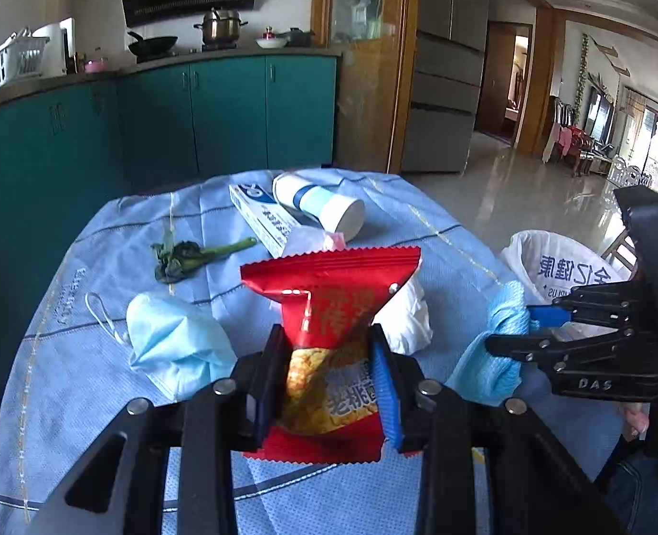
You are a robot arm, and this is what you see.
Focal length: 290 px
* **closer one (point <197, 471>, point <156, 368>):** point <197, 471>
* **closer to camera (point <533, 369> vs point <540, 160>):** point <533, 369>
* **3D dist point <197, 471> to point <122, 259>:** 309 mm
* **point <126, 202> observed depth:** 356 mm
* **range to point <518, 248>:** 355 mm
* **point <122, 259> distance from lens:** 272 mm
* **direct distance point <126, 202>–point <156, 368>:** 325 mm
